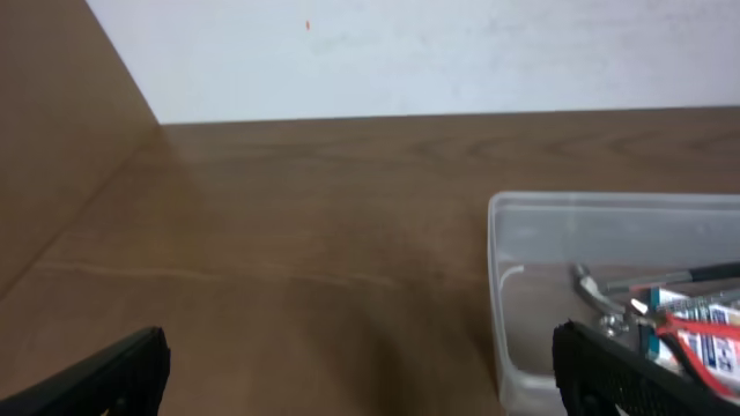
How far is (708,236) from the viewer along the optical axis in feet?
1.20

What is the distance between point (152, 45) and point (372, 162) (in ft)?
1.38

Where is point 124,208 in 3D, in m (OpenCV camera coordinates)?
(-0.379, 0.000, 0.569)

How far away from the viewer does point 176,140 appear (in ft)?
2.27

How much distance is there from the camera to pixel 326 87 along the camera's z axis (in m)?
0.64

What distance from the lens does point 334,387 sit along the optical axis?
0.35 metres

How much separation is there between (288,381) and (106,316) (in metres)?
0.24

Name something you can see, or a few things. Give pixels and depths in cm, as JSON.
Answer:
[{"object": "brown panel", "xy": [47, 138], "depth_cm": 52.5}]

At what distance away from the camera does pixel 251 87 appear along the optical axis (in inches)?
25.86

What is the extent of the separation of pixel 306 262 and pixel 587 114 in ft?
1.66

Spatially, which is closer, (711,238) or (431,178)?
(711,238)

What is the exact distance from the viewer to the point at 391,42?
573mm

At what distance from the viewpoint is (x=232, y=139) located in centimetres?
67.2

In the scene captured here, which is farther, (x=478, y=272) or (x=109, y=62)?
(x=109, y=62)

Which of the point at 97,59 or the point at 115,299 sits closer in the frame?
the point at 115,299

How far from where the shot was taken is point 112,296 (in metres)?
0.45

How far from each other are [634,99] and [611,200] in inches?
13.96

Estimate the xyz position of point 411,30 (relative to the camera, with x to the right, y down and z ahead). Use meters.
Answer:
(0.057, -0.265, 0.558)
